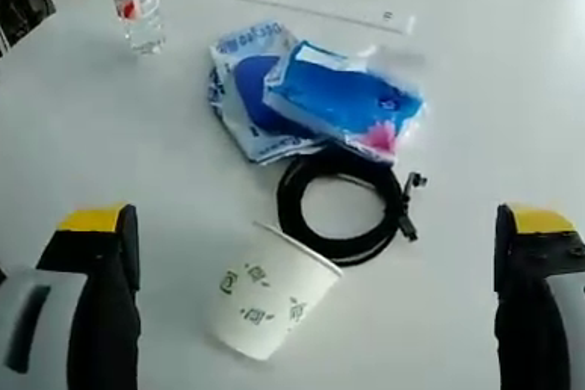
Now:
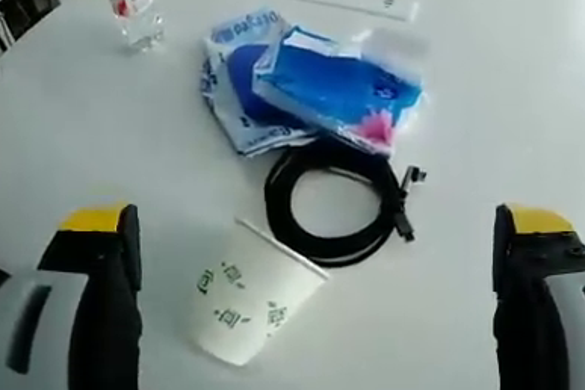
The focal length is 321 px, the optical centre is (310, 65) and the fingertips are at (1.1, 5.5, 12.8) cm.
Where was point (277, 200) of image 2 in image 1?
[289, 205]
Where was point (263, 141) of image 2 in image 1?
[274, 150]
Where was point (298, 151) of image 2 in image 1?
[307, 159]
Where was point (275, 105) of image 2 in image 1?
[286, 115]
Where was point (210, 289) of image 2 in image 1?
[234, 289]
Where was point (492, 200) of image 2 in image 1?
[488, 203]
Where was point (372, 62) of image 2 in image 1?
[377, 76]
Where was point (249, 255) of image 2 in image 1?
[273, 256]
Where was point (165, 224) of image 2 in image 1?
[179, 229]
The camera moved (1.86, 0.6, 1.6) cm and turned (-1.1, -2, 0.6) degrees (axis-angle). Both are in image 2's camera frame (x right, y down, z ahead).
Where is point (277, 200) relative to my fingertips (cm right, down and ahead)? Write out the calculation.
Match in image 1: (289, 205)
Lens distortion: small
Without the rotation = (289, 205) rotated by (1.1, 2, -0.6) degrees = (302, 198)
Disparity in x = 302 - 277 = 25 px
Pixels from centre = 302 - 310 = -8 px
Depth = (focal length * move right - pixels from centre * move ahead) / disparity = (321 * 1.86 - (-8) * 1.6) / 25 = (597.06 - (-12.8)) / 25 = 609.86 / 25 = 24.4 cm
Right of the camera ≈ -2.7 cm
Down from the camera ≈ 11.0 cm
Offset = (right, down, depth) - fingertips = (-2.7, 11.0, 24.4) - (1.1, 5.5, 12.8) = (-3.8, 5.5, 11.6) cm
Would the fingertips close on that exact spot? no
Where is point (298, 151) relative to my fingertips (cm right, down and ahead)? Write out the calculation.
Match in image 1: (307, 159)
Lens distortion: small
Without the rotation = (307, 159) rotated by (1.1, 2, -0.6) degrees = (319, 152)
Disparity in x = 319 - 298 = 21 px
Pixels from centre = 319 - 310 = 9 px
Depth = (focal length * move right - pixels from centre * move ahead) / disparity = (321 * 1.86 - 9 * 1.6) / 21 = (597.06 - 14.4) / 21 = 582.66 / 21 = 27.7 cm
Right of the camera ≈ -1.1 cm
Down from the camera ≈ 7.7 cm
Offset = (right, down, depth) - fingertips = (-1.1, 7.7, 27.7) - (1.1, 5.5, 12.8) = (-2.2, 2.2, 14.9) cm
Would the fingertips close on that exact spot? no
